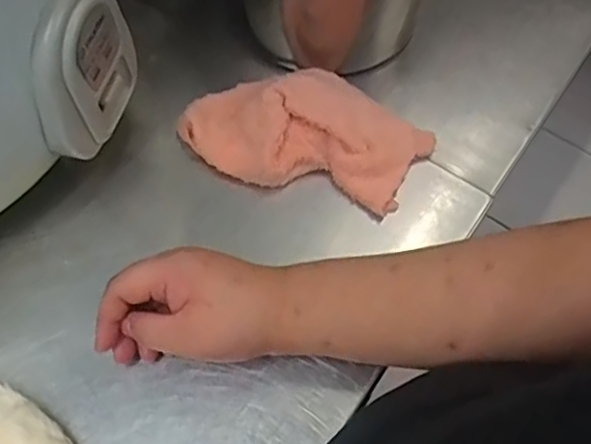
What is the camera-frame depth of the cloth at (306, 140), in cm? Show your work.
Edges: (194, 100), (421, 157)
True span across the view ≈ 18.1 cm
Span in the image = sqrt((421 - 194)^2 + (157 - 100)^2) = 234 px
Focal length ≈ 630 px
Distance from the camera = focal length * true span / span in the image = 630 * 18.1 / 234 = 48.7 cm
